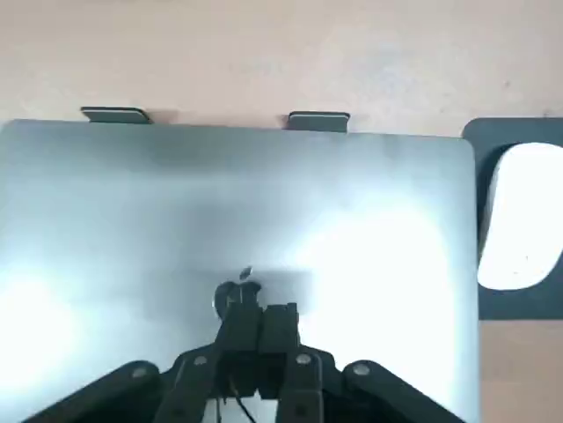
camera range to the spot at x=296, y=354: 10.6 cm
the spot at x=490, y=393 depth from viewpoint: 30.6 cm
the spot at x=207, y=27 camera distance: 22.8 cm
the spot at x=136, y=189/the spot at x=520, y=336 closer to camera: the spot at x=136, y=189
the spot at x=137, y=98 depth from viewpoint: 23.9 cm
